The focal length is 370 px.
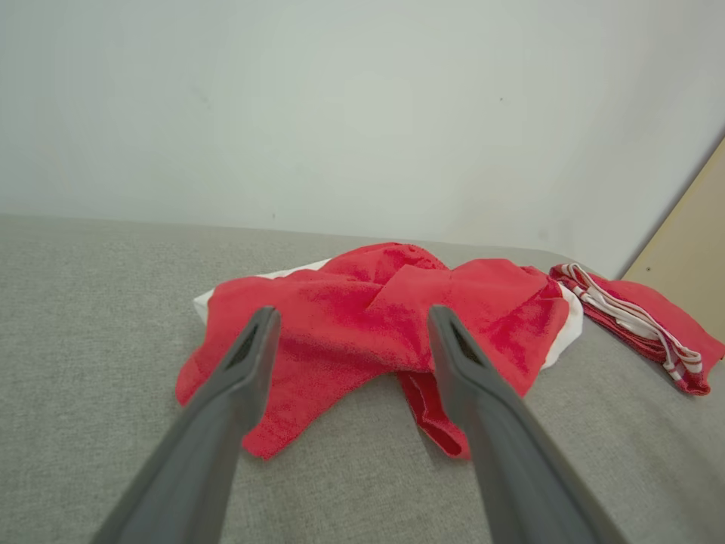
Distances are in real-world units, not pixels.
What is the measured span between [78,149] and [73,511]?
0.494 metres

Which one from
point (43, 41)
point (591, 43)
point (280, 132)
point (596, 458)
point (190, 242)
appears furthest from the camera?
point (591, 43)

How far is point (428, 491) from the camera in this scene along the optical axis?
0.595 feet

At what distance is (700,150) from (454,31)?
38.84 inches

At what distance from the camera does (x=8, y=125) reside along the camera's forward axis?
412 mm

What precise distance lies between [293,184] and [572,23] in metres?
0.593

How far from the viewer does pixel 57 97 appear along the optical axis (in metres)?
0.419

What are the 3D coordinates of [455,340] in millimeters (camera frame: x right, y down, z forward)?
(22, 16, 91)

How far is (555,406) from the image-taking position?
26.2 centimetres

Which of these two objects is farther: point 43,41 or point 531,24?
point 531,24

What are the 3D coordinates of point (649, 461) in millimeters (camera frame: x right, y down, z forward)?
(185, 122, 246)

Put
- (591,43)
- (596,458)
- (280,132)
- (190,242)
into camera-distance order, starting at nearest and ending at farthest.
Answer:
(596,458) < (190,242) < (280,132) < (591,43)

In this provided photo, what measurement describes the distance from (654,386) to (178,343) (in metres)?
0.395

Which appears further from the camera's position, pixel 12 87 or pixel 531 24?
pixel 531 24

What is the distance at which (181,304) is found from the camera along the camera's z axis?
236 millimetres

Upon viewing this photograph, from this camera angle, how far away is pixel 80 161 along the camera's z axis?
18.43 inches

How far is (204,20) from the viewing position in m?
0.440

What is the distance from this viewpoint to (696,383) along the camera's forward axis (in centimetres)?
34.7

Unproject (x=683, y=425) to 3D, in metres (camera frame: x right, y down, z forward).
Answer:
(0.255, 0.123, 0.303)

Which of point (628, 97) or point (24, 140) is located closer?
point (24, 140)

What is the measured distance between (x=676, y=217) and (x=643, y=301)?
1.062 m

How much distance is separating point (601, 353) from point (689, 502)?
0.470 ft

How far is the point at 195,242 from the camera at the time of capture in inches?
12.27
